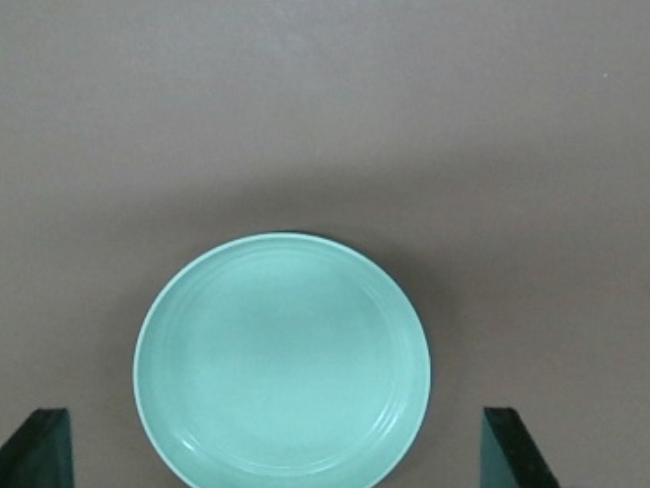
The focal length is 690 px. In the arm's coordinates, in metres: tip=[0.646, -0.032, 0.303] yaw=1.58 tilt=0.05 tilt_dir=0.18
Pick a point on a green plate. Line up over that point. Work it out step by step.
Green plate: at (283, 363)
Where the gripper would land: (303, 191)
Error right in the image: about -0.016 m
Error up in the image: about -0.119 m
Image right, in the arm's axes = (cos(yaw), sin(yaw)) = (cos(1.58), sin(1.58)) = (-0.009, 1.000)
Image up, in the arm's axes = (-sin(yaw), cos(yaw)) = (-1.000, -0.009)
Move = error right * image right + error up * image up = -0.016 * (-0.009, 1.000) + (-0.119) * (-1.000, -0.009) = (0.119, -0.015) m
New position = tip + move = (0.646, -0.032) + (0.119, -0.015) = (0.765, -0.047) m
Distance to move = sqrt(0.119^2 + (-0.015)^2) = 0.120 m
Already lined up (within 0.02 m)? 0.120 >= 0.02, so no
